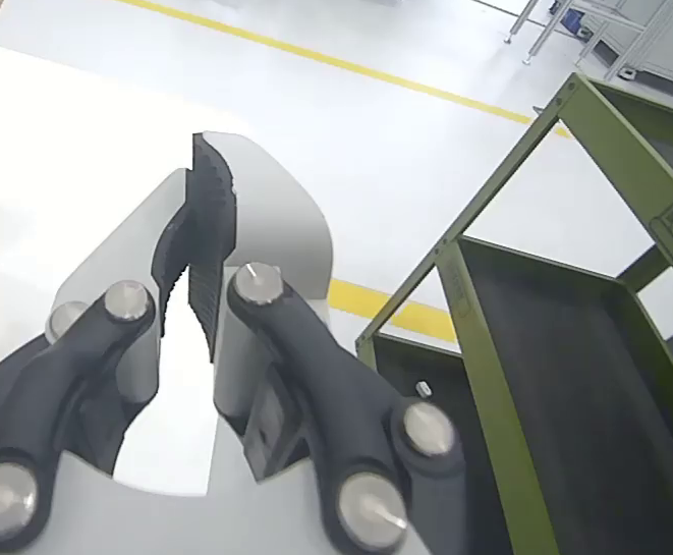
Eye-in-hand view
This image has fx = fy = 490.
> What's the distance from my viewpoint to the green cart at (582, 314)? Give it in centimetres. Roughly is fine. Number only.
98
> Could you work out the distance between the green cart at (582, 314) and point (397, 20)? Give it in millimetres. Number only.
2533
